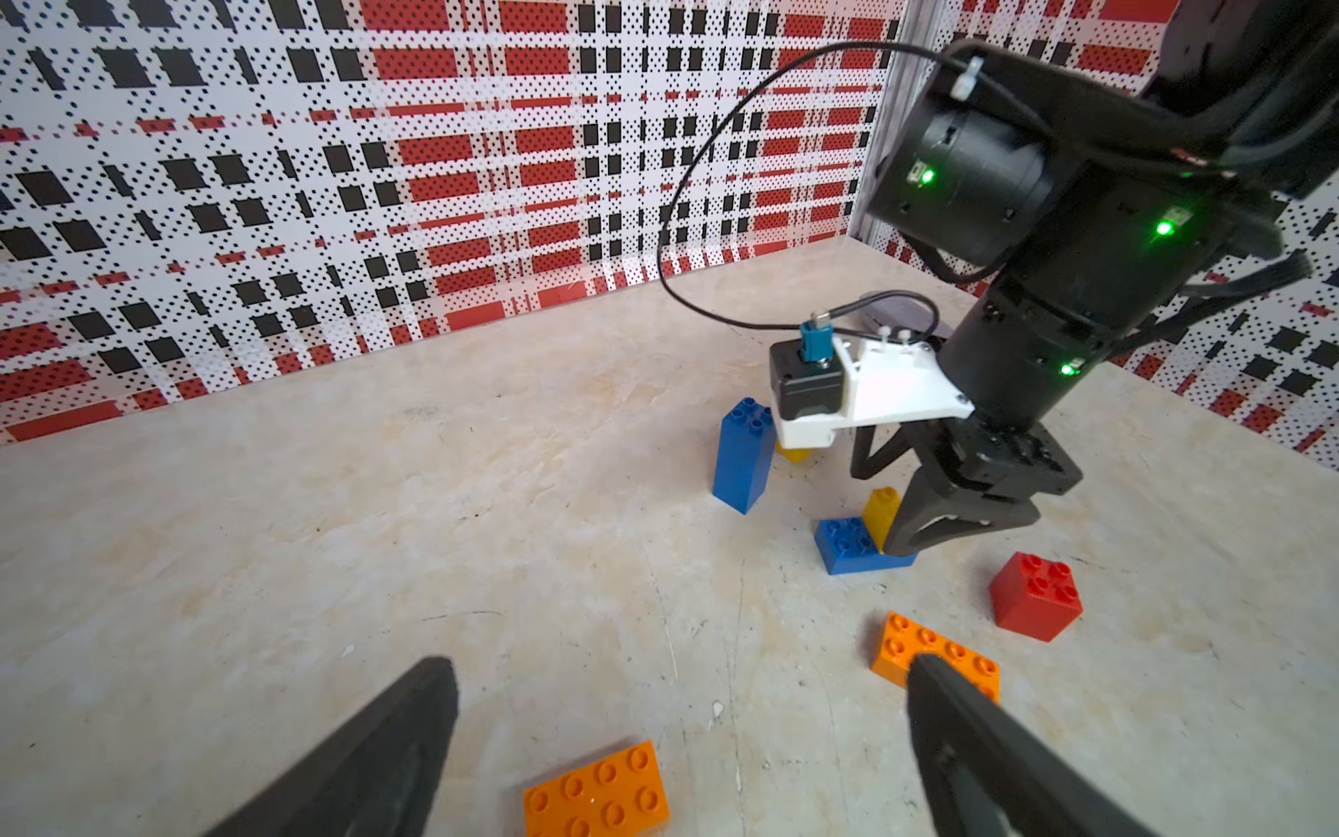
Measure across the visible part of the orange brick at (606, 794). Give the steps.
Physical size ≈ 6.5 cm
Edge pixels: (521, 808), (663, 785)
Size in pixels = √((663 - 521)² + (808 - 785)²) = 144 px
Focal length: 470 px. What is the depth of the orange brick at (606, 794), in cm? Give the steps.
Distance = focal length · physical size / size in pixels = 470 · 6.5 / 144 = 21.2 cm
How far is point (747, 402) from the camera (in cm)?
34.5
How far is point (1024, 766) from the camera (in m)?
0.066
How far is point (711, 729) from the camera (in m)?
0.260
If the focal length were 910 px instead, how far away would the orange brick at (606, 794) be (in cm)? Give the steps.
Distance = focal length · physical size / size in pixels = 910 · 6.5 / 144 = 41.1 cm
